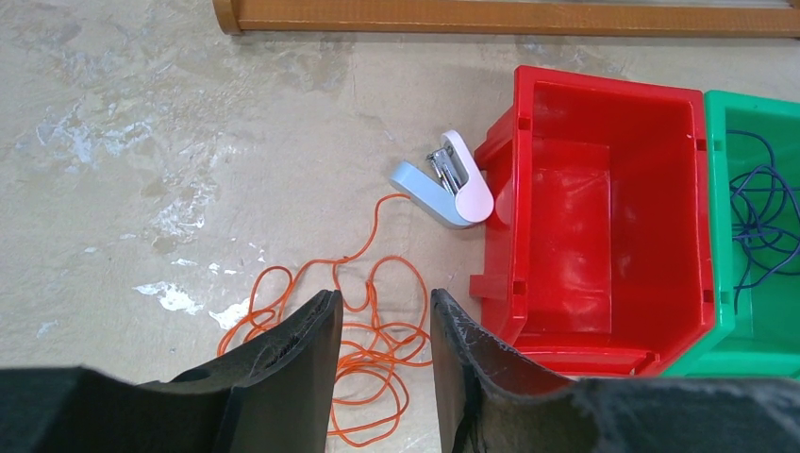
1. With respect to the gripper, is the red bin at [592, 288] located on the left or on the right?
right
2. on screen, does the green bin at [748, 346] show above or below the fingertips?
below
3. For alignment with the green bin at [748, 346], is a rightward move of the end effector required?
yes
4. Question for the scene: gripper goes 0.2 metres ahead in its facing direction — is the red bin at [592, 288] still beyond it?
no
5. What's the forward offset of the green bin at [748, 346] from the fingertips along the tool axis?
about 4.7 centimetres
